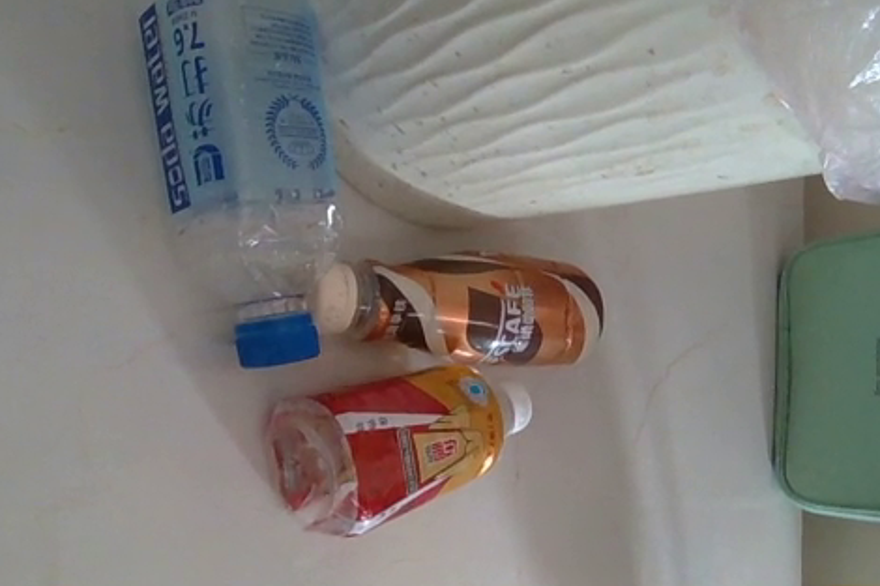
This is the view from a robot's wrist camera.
Question: If a tool must reach the labelled bottle @ (x=366, y=454) from the side not facing the blue label @ (x=148, y=23), is that left or right, from the camera's view?
Answer: right

Question: If fog creeps into the image from the bottom edge, which of the labelled bottle @ (x=366, y=454) or the blue label @ (x=148, y=23) is swallowed first?
Answer: the labelled bottle

Question: If a card slides sideways across the lens and the blue label @ (x=148, y=23) is still visible after the labelled bottle @ (x=366, y=454) is hidden, which side did the card come from, left or right?
Answer: right

